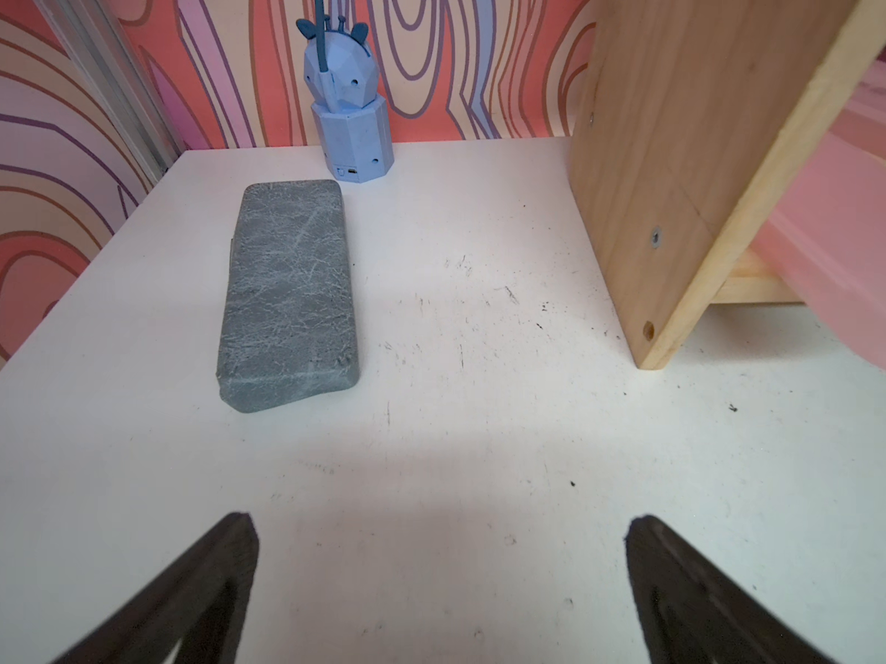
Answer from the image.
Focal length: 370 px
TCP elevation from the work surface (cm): 7
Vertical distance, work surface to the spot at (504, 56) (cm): 6
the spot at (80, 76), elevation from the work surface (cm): 7
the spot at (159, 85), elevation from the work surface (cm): 5
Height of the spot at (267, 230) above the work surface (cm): 4
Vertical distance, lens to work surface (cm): 18
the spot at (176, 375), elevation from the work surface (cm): 0
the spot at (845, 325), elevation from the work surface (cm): 7
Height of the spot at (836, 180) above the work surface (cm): 9
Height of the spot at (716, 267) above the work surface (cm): 7
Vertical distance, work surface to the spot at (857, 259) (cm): 8
